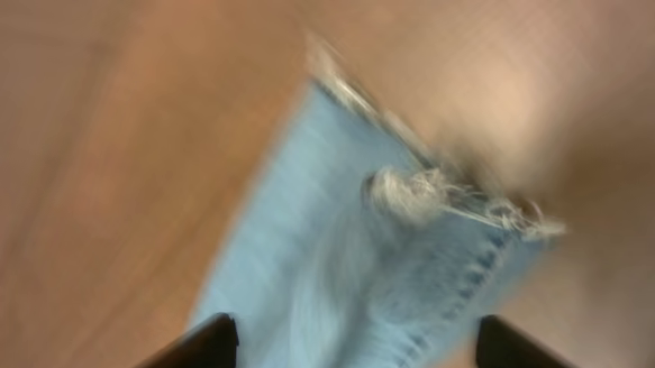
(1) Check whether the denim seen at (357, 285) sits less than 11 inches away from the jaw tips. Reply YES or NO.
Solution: YES
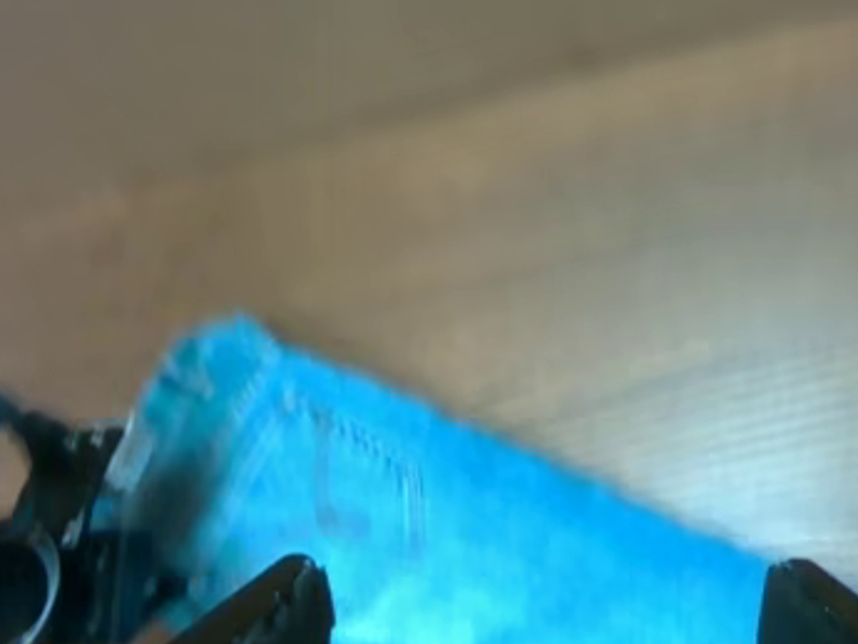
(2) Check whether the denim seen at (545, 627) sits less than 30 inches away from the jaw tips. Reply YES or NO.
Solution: YES
